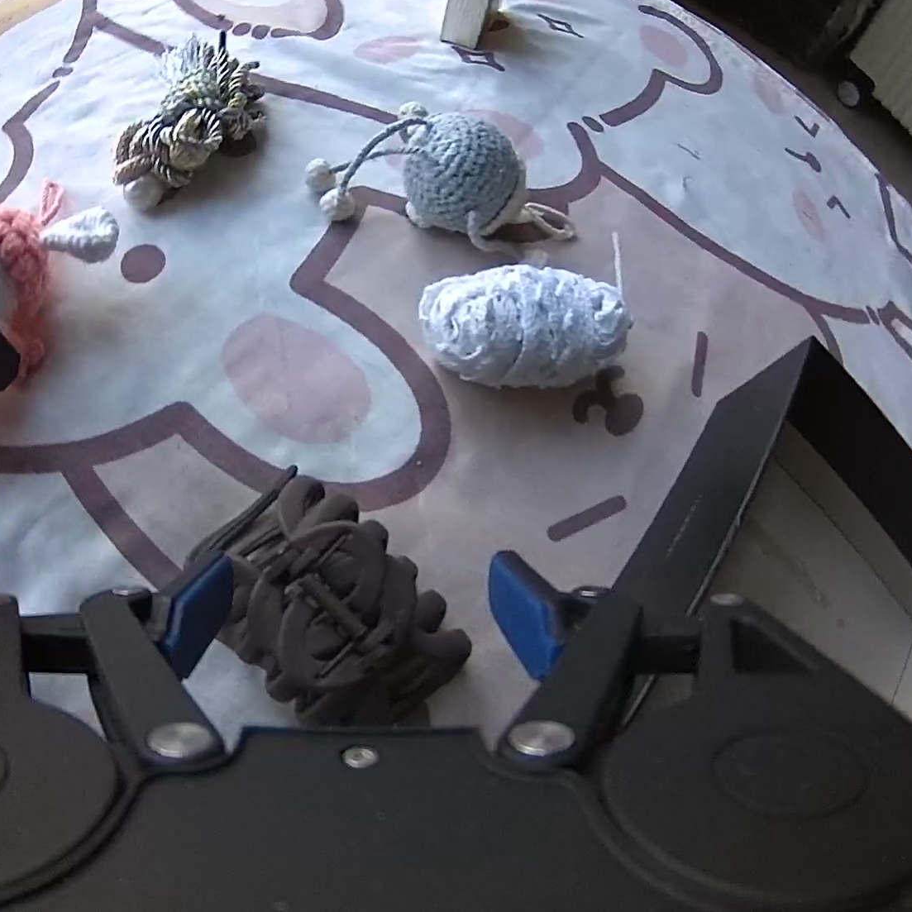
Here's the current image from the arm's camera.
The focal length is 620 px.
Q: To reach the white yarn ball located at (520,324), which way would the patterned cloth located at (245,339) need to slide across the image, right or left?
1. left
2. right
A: 2
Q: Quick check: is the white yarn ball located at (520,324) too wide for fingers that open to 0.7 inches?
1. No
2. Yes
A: 2
